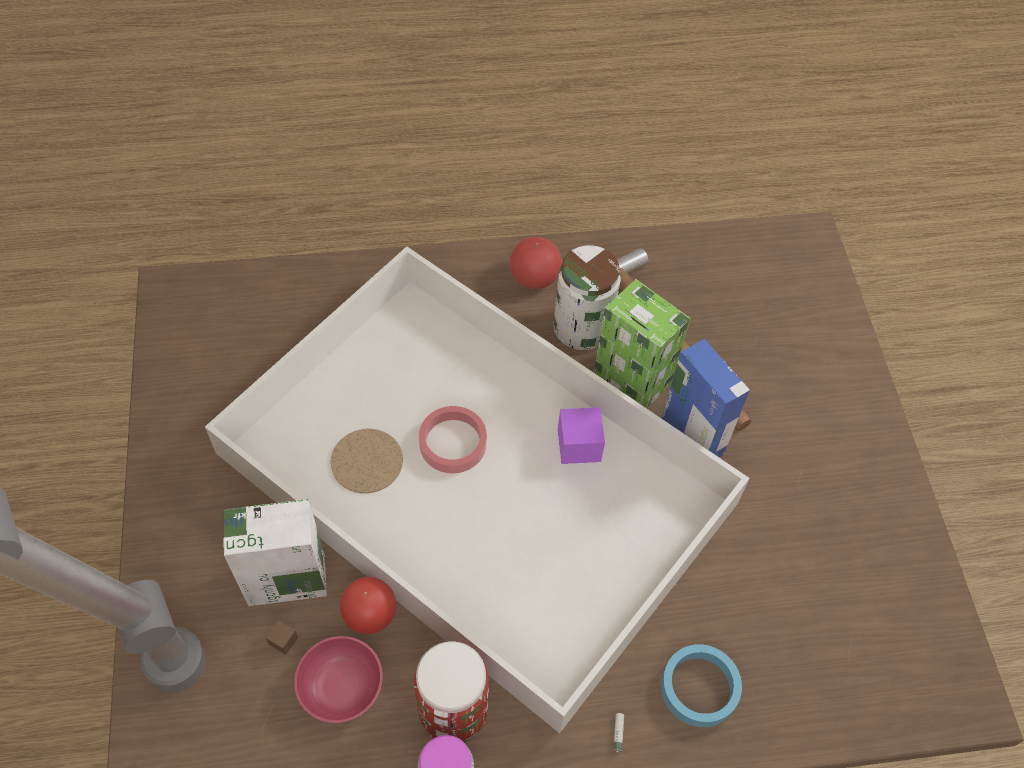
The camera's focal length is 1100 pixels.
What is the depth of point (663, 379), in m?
1.555
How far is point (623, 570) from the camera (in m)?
1.447
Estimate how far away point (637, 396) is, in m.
1.565
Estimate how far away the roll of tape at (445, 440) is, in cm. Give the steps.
True size ≈ 9.2 cm
Opposite edges: (419, 440), (486, 440)
Size in pixels = 486 − 419 = 67 px
Distance from the camera = focal length × true size / size in pixels = 1100 × 9.2 / 67 = 151.0 cm
